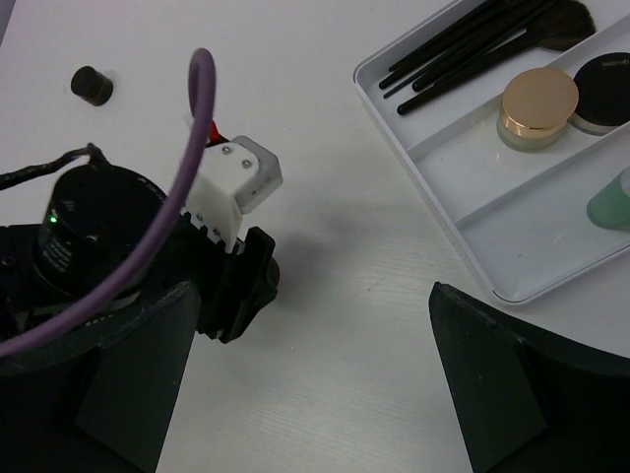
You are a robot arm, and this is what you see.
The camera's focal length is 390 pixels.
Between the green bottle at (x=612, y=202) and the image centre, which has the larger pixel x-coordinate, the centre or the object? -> The object.
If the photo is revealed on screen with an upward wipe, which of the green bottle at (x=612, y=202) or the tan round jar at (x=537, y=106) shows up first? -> The green bottle.
